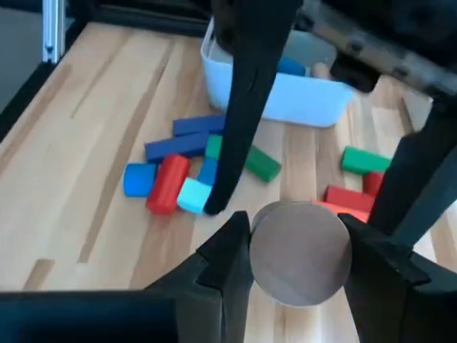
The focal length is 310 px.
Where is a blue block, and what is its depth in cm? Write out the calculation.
Position in the image: (188, 146)
Edges: (146, 153), (206, 143)
Size in the image = √((206 − 146)² + (153 − 143)²) = 61 px
Physical size ≈ 6.9 cm
Distance = focal length × physical size / size in the image = 310 × 6.9 / 61 = 35.1 cm
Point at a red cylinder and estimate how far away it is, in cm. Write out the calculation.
Position in the image: (172, 171)
Edges: (158, 213), (179, 155)
Size in the image = √((179 − 158)² + (213 − 155)²) = 62 px
Physical size ≈ 6.6 cm
Distance = focal length × physical size / size in the image = 310 × 6.6 / 62 = 33.0 cm
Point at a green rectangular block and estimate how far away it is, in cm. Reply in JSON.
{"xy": [361, 162], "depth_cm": 38.8}
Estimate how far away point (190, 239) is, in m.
0.315
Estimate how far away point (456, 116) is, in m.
0.125
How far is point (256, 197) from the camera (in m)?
0.355
